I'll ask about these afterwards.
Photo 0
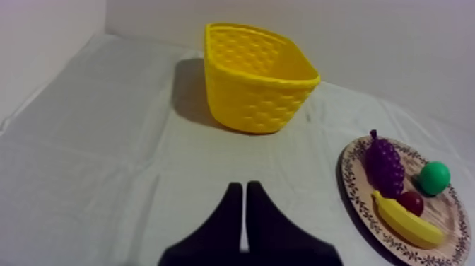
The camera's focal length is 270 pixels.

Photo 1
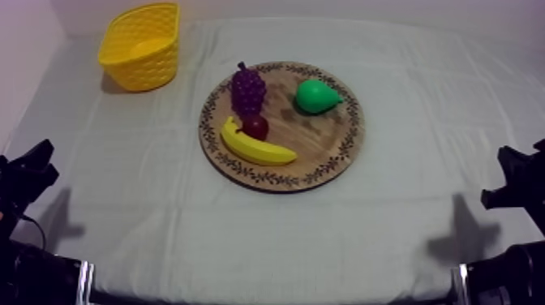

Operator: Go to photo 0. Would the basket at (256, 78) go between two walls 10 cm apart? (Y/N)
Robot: N
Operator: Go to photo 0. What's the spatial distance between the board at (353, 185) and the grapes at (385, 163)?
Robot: 7.5 cm
